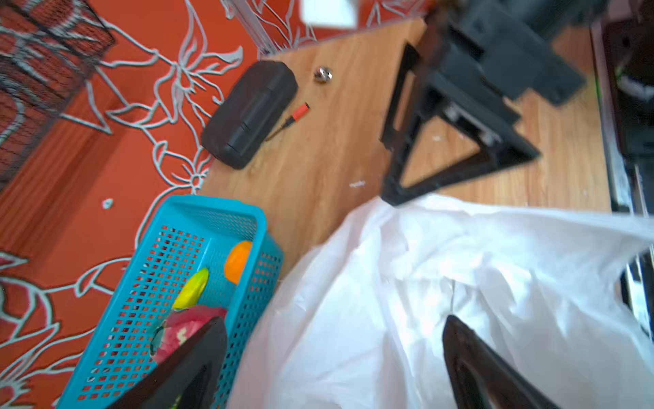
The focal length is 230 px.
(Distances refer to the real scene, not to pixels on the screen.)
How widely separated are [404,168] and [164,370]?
0.434ft

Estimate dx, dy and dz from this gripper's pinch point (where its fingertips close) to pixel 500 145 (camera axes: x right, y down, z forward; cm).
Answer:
(8.2, -7.4, 1.6)

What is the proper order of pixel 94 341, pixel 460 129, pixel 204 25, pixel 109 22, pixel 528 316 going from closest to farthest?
pixel 460 129 < pixel 528 316 < pixel 94 341 < pixel 109 22 < pixel 204 25

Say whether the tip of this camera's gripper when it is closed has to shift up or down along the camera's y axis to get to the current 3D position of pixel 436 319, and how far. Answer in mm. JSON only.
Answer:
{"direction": "down", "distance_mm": 83}

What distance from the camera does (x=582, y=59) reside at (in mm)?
313

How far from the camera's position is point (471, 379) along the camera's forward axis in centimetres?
7.7

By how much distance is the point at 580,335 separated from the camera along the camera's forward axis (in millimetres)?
161

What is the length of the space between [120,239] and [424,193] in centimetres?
60.2

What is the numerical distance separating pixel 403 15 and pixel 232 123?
0.479 metres

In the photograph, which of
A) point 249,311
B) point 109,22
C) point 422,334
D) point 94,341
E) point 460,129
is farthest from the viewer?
point 109,22

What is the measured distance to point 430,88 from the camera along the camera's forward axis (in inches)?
4.02

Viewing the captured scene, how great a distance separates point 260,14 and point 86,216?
2.096 ft

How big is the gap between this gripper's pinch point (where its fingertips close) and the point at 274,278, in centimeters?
29.0

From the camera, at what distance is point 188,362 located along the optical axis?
0.072 meters

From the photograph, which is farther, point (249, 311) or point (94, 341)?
point (94, 341)

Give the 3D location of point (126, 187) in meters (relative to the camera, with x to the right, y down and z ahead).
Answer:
(-0.427, -0.019, 0.475)

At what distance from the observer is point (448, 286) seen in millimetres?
274

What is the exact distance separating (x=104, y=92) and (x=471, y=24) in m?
0.610

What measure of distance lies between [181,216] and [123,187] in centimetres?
15.9

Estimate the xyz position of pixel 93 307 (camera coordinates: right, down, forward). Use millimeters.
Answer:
(-463, 200, 444)

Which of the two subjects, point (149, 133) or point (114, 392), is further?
point (149, 133)

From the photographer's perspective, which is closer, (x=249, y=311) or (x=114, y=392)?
(x=249, y=311)

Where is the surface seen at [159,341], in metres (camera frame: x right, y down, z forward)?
(-0.240, 0.188, 0.318)

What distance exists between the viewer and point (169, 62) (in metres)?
0.527

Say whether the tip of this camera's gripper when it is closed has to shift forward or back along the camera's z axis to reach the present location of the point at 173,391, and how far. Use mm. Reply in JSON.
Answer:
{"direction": "back", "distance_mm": 28}

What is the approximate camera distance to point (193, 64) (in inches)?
22.52

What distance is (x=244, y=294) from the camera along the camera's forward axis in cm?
27.0
